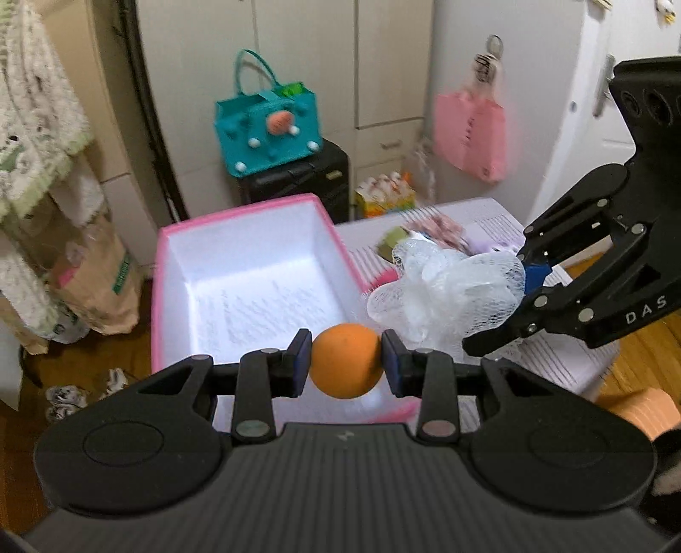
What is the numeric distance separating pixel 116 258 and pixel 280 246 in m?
0.81

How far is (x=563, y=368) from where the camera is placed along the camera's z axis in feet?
1.06

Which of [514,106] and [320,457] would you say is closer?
[320,457]

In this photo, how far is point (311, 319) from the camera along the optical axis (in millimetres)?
383

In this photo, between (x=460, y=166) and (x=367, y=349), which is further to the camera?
(x=460, y=166)

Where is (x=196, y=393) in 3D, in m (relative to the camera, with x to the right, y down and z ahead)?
(-0.037, 0.033, 0.070)

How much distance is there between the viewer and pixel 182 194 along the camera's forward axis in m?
0.96

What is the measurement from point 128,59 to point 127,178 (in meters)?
0.45

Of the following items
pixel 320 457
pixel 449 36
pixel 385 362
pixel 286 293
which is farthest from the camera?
pixel 449 36

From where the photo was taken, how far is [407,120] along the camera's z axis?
1214mm

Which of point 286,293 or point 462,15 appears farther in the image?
point 462,15

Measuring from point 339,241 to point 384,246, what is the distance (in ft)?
0.42

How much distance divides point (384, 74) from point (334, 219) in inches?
22.95

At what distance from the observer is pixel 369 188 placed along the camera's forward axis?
1.34 metres

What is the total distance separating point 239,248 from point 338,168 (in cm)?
63.3

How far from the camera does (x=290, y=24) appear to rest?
29.82 inches

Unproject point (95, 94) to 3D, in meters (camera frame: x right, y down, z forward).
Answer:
(-0.779, -0.533, 0.660)

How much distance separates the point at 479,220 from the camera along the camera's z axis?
53.0cm

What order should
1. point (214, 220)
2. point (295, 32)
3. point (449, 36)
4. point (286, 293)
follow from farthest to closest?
point (449, 36)
point (295, 32)
point (286, 293)
point (214, 220)

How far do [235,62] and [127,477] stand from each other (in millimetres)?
1007

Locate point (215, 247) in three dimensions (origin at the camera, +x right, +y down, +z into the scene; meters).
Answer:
(-0.165, -0.021, 0.388)

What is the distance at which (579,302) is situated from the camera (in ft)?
0.37

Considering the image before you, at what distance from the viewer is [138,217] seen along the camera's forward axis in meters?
1.03
